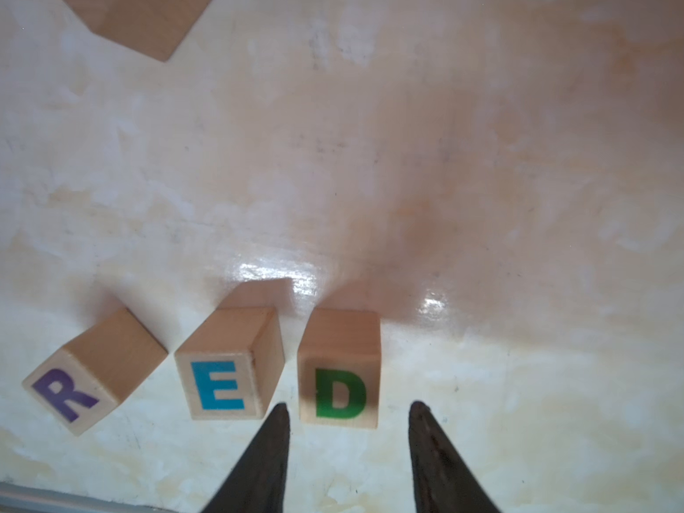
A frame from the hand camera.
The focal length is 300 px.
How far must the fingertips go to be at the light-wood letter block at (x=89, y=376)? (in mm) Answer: 97 mm
